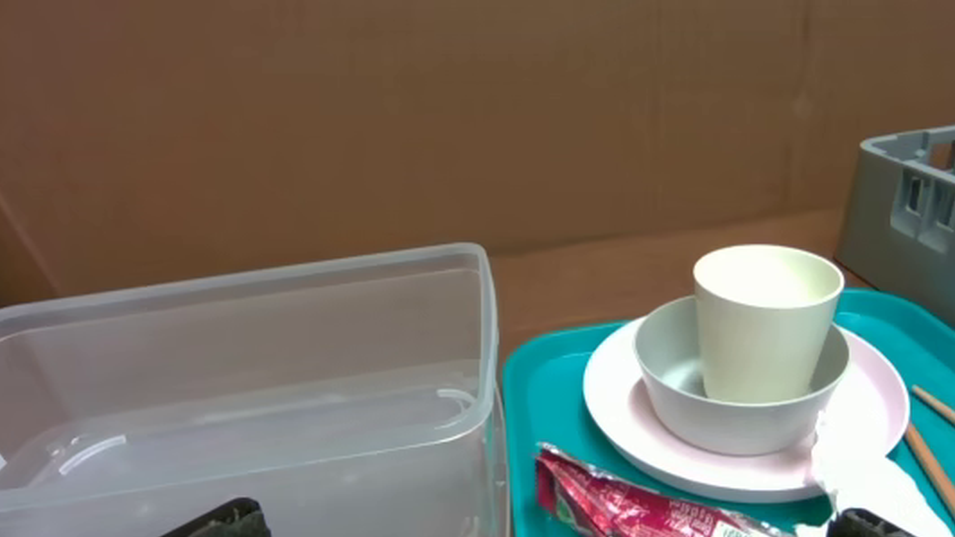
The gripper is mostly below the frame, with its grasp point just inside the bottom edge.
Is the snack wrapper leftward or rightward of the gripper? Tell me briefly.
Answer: Right, judging by the image.
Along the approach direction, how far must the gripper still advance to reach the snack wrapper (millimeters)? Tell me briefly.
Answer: Close to 127 millimeters.
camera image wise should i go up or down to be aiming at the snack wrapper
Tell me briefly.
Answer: In the picture, down.
